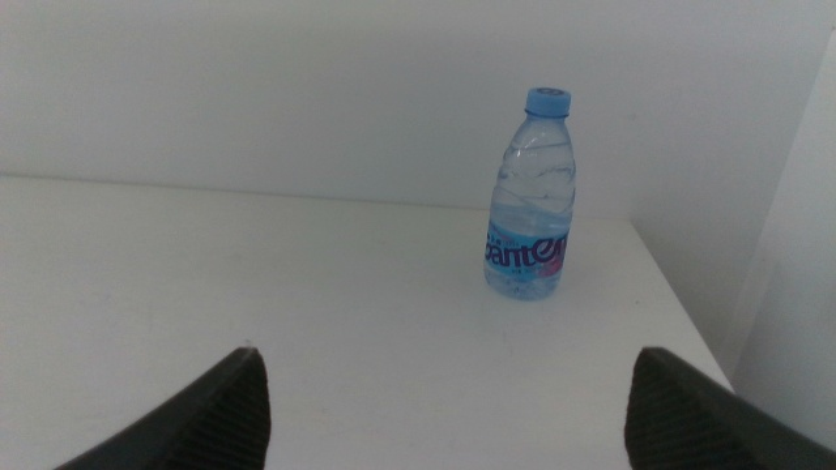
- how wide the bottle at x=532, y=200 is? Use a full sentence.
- In reality, the bottle at x=532, y=200 is 6.1 cm wide.
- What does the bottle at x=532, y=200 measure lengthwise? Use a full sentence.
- The maximum extent of the bottle at x=532, y=200 is roughly 16.7 cm.
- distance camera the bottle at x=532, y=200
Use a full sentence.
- The range from the camera to the bottle at x=532, y=200 is 44.7 cm.
